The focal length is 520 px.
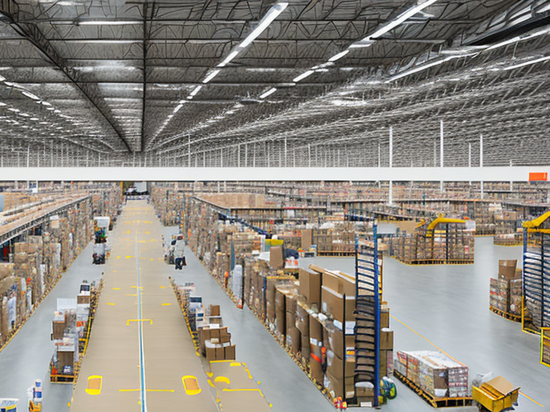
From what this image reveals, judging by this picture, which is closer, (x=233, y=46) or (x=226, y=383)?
(x=226, y=383)

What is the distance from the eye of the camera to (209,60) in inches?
543

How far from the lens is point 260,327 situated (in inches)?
388

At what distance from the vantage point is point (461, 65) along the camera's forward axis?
1368cm

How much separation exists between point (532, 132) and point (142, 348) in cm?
3150

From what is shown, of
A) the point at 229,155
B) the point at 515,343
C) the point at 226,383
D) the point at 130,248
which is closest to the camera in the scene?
the point at 226,383

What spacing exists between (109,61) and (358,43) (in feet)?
21.4

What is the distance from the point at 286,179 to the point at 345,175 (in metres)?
2.53

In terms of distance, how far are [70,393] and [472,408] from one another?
5.24m

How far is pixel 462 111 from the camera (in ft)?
70.0

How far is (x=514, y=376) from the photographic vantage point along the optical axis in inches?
299

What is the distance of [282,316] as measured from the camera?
8818 millimetres

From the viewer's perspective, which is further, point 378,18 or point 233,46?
point 233,46

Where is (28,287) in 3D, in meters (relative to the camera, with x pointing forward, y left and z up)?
(10.48, 5.03, -1.67)

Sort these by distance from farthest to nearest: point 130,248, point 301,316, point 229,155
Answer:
point 229,155 → point 130,248 → point 301,316

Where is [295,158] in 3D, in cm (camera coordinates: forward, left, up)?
(5000, -201, 461)

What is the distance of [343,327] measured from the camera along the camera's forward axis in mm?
6456

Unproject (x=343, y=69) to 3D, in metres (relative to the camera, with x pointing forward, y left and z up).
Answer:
(15.50, -2.04, 4.06)

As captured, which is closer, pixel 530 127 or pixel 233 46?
pixel 233 46

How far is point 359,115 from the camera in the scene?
23176 mm

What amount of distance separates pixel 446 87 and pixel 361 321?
40.4 ft

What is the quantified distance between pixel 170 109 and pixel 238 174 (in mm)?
4029

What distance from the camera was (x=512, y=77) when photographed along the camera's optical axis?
576 inches
